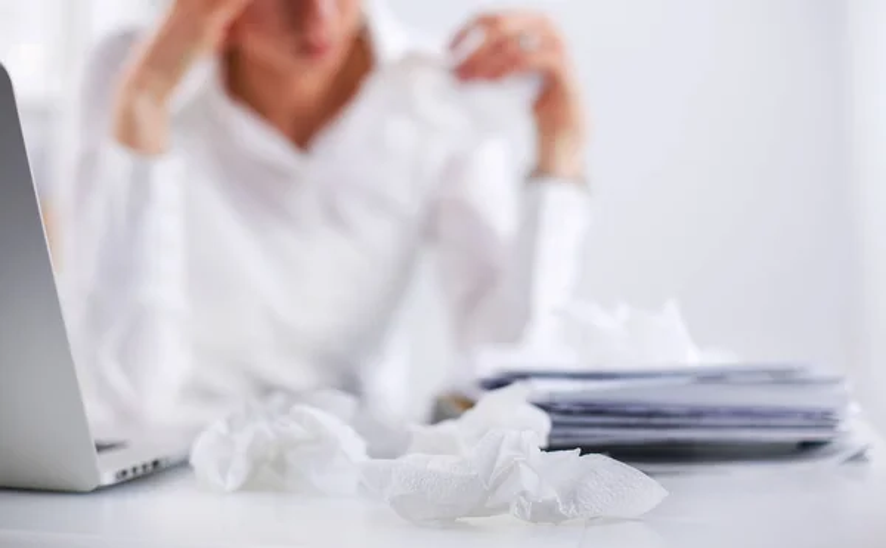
Q: What is the real-world size of the crumpled paper ball at x=513, y=483 at its longest? In inches, please. Digits only.
A: 6.3
Q: Please report the distance between the lens and the crumpled paper ball at x=513, y=483. In inches, please. Digits only.
A: 32.6
